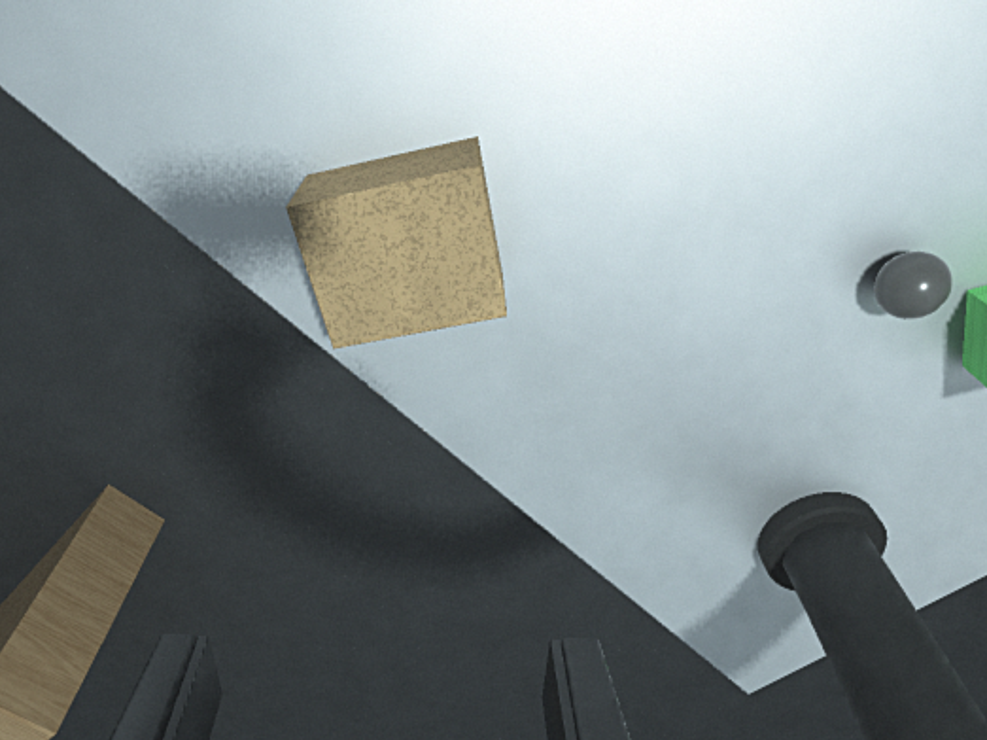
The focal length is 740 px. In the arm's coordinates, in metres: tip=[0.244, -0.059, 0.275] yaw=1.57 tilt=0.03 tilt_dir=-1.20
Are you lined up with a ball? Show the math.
Ball: at (912, 284)
Where the gripper would land: (434, 202)
Error right in the image: about 0.276 m
Error up in the image: about -0.051 m
Image right, in the arm's axes = (cos(yaw), sin(yaw)) = (cos(1.57), sin(1.57)) = (0.001, 1.000)
Image up, in the arm's axes = (-sin(yaw), cos(yaw)) = (-1.000, 0.001)
Move = error right * image right + error up * image up = 0.276 * (0.001, 1.000) + (-0.051) * (-1.000, 0.001) = (0.051, 0.276) m
Goal = tip + move = (0.244, -0.059) + (0.051, 0.276) = (0.295, 0.217) m
Length of the move = sqrt(0.051^2 + 0.276^2) = 0.281 m
Lined up (within 0.02 m)? 0.281 >= 0.02, so no
